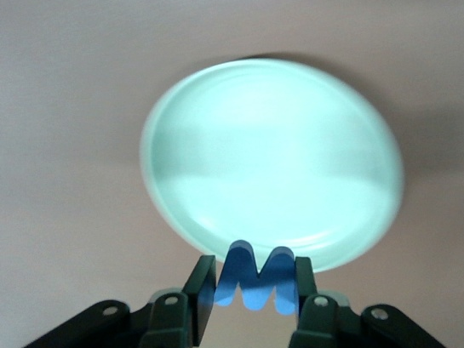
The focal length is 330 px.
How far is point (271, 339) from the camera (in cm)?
40.7
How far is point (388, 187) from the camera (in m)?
0.24
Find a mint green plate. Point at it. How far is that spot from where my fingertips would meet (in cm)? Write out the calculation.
Where the fingertips would meet: pixel (254, 284), depth ≈ 16.4 cm
Mint green plate: pixel (264, 152), depth ≈ 26.8 cm
Forward = object depth − fingertip depth = 26.8 − 16.4 = 10.4 cm
Right of the fingertips ≈ 0.2 cm
Down from the fingertips ≈ -6.8 cm
Distance = √(forward² + right² + down²) = √(10.4² + 0.2² + (-6.8)²) = 12.4 cm
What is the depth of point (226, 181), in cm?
28.9
